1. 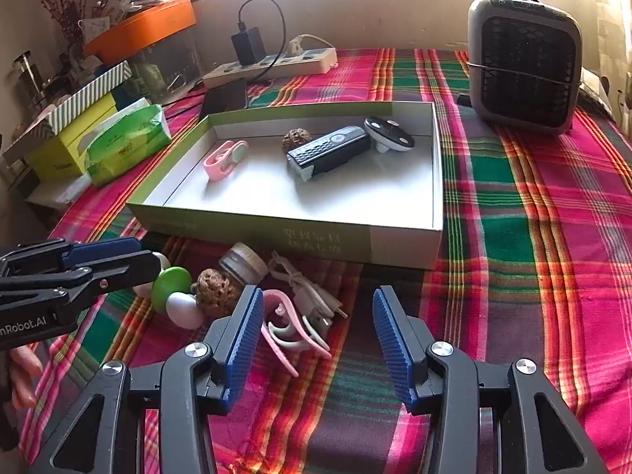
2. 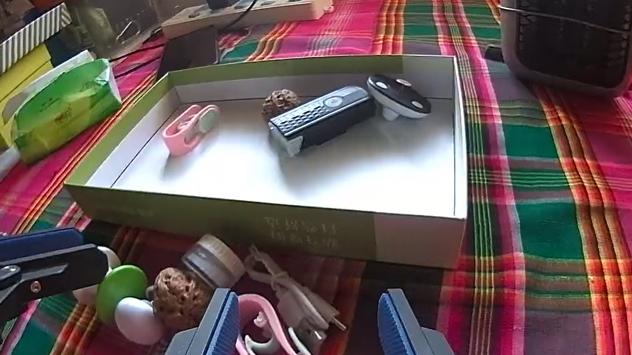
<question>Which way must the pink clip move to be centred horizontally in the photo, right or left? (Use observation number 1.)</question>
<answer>right</answer>
